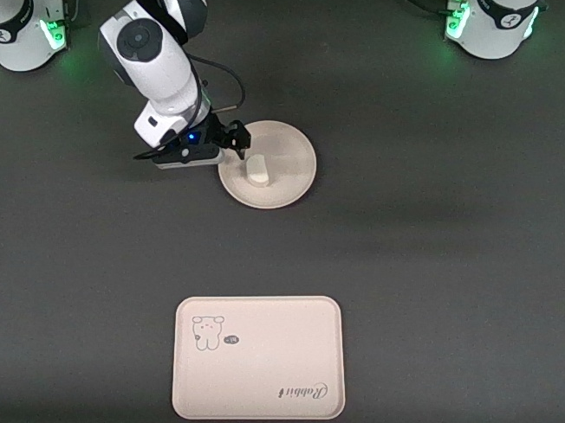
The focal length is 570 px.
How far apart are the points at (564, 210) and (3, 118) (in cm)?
116.8
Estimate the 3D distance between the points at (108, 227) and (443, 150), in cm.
69.6
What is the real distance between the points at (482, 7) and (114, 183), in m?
0.827
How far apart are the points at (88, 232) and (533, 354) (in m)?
0.860
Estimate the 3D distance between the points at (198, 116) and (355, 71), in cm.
49.2
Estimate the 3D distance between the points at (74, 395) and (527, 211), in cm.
92.2
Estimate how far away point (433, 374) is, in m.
1.000
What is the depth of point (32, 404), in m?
1.015
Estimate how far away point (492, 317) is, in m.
1.031
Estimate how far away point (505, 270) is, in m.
1.060
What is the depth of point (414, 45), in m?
1.247
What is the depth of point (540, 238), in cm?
108.0
